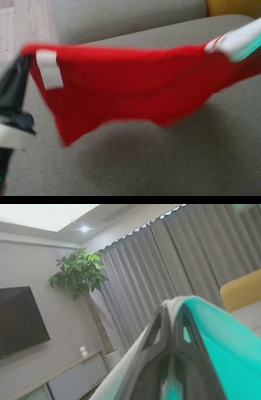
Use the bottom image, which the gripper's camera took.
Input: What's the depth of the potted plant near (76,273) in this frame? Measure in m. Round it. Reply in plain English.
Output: In this image, the depth of the potted plant near (76,273) is roughly 3.6 m.
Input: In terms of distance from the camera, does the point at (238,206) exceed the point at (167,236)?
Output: no
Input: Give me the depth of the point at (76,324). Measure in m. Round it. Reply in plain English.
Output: The camera sees the point at (76,324) at a depth of 3.8 m.
